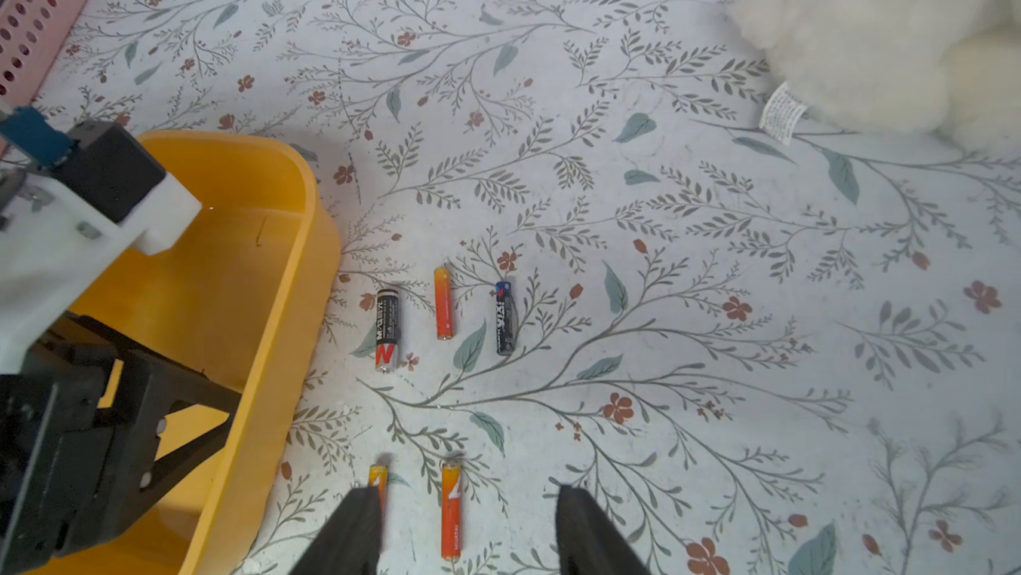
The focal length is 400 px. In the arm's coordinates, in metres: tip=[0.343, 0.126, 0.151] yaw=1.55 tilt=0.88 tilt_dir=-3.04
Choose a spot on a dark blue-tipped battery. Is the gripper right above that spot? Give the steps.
Dark blue-tipped battery: at (505, 326)
Spot straight below the gripper: (505, 490)
Offset right in the picture ≈ 0.004 m
Offset up in the picture ≈ 0.084 m
Picture right, in the arm's axes = (cos(yaw), sin(yaw)) = (cos(1.55), sin(1.55)) = (0.021, 1.000)
Picture up, in the arm's axes = (-sin(yaw), cos(yaw)) = (-1.000, 0.021)
Move = offset right × picture right + offset up × picture up = 0.004 × (0.021, 1.000) + 0.084 × (-1.000, 0.021) = (-0.084, 0.006) m
New position = tip + move = (0.343, 0.126) + (-0.084, 0.006) = (0.259, 0.132) m
Length of the move = √((-0.084)² + 0.006²) = 0.084 m
Lined up (within 0.02 m)? 0.084 ≥ 0.02, so no
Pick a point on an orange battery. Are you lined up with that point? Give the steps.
Orange battery: at (449, 470)
Spot straight below the gripper: (505, 490)
Offset right in the picture ≈ -0.029 m
Offset up in the picture ≈ 0.009 m
Picture right, in the arm's axes = (cos(yaw), sin(yaw)) = (cos(1.55), sin(1.55)) = (0.021, 1.000)
Picture up, in the arm's axes = (-sin(yaw), cos(yaw)) = (-1.000, 0.021)
Move = offset right × picture right + offset up × picture up = -0.029 × (0.021, 1.000) + 0.009 × (-1.000, 0.021) = (-0.010, -0.029) m
New position = tip + move = (0.343, 0.126) + (-0.010, -0.029) = (0.333, 0.097) m
Length of the move = √((-0.010)² + (-0.029)²) = 0.031 m
Lined up (within 0.02 m)? 0.031 ≥ 0.02, so no
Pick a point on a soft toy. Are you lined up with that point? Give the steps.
Soft toy: at (879, 2)
Spot straight below the gripper: (505, 490)
Offset right in the picture ≈ 0.202 m
Offset up in the picture ≈ 0.212 m
Picture right, in the arm's axes = (cos(yaw), sin(yaw)) = (cos(1.55), sin(1.55)) = (0.021, 1.000)
Picture up, in the arm's axes = (-sin(yaw), cos(yaw)) = (-1.000, 0.021)
Move = offset right × picture right + offset up × picture up = 0.202 × (0.021, 1.000) + 0.212 × (-1.000, 0.021) = (-0.208, 0.206) m
New position = tip + move = (0.343, 0.126) + (-0.208, 0.206) = (0.135, 0.332) m
Length of the move = √((-0.208)² + 0.206²) = 0.293 m
Lined up (within 0.02 m)? 0.293 ≥ 0.02, so no
